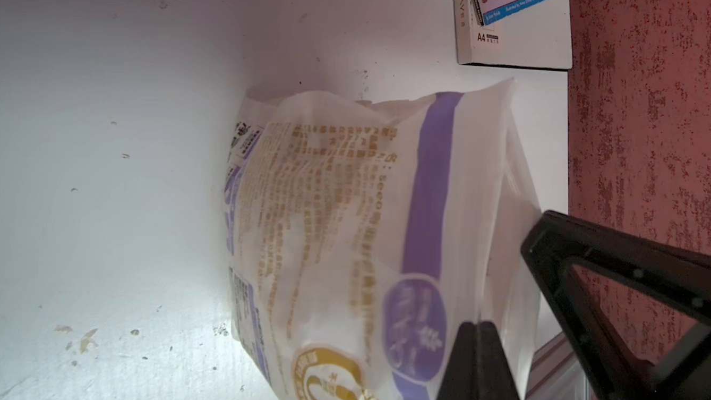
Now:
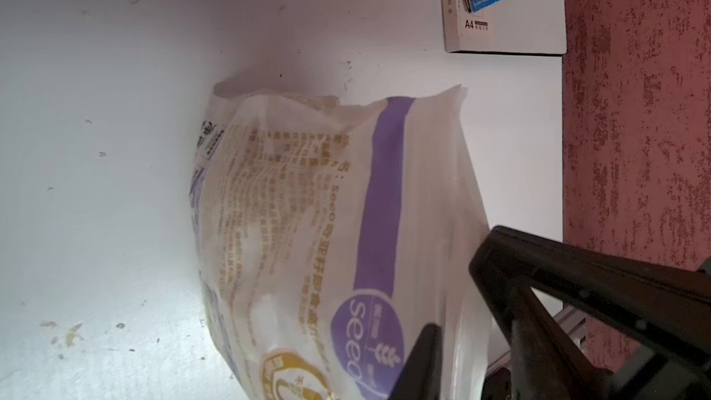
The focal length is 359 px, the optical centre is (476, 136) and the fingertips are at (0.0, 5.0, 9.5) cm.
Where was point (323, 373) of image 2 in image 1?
[360, 366]
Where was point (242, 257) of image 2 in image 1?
[283, 248]
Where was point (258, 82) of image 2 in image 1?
[282, 89]
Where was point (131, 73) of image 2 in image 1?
[161, 77]
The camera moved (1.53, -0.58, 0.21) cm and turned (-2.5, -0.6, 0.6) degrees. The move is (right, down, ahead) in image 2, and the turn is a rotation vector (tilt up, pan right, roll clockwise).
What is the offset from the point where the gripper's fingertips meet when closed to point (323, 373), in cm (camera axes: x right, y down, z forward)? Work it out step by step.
Match in image 1: (360, 366)
Lens distortion: small
Corrected for the turn = (360, 366) rotated by (2.5, 0.6, -0.6) degrees = (369, 345)
Disparity in x = 369 - 323 = 46 px
Pixels from centre = 369 - 476 = -107 px
Depth = (focal length * move right - pixels from centre * move ahead) / disparity = (359 * 1.53 - (-107) * 0.21) / 46 = (549.27 - (-22.47)) / 46 = 571.74 / 46 = 12.4 cm
Right of the camera: about -5.3 cm
Down from the camera: about 7.7 cm
Offset = (right, down, depth) - fingertips = (-5.3, 7.7, 12.4) - (0.0, 5.0, 9.5) = (-5.3, 2.7, 2.9) cm
Is that point where the fingertips would close? no
